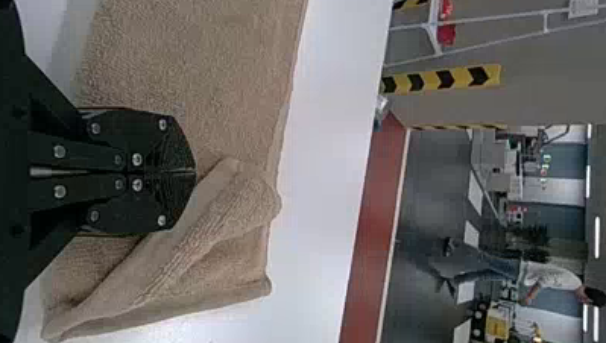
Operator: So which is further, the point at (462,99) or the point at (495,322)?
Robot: The point at (495,322) is the farther one.
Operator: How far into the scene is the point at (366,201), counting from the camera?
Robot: 2.45m, roughly.
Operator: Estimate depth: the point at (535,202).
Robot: It's roughly 12.76m from the lens.
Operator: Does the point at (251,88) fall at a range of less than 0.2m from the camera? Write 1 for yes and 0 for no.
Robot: 0
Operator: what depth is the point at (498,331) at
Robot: The depth is 7.03m.
